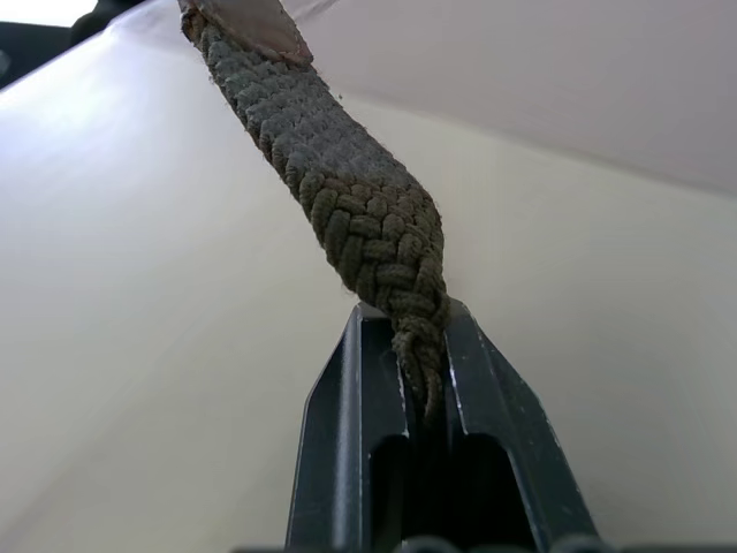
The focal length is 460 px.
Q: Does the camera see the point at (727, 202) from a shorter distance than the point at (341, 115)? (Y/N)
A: N
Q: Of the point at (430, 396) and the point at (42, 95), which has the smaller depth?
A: the point at (430, 396)
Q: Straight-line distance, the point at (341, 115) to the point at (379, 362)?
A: 0.057 m
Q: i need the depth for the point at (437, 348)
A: 0.068 m
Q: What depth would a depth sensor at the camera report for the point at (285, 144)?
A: 0.083 m
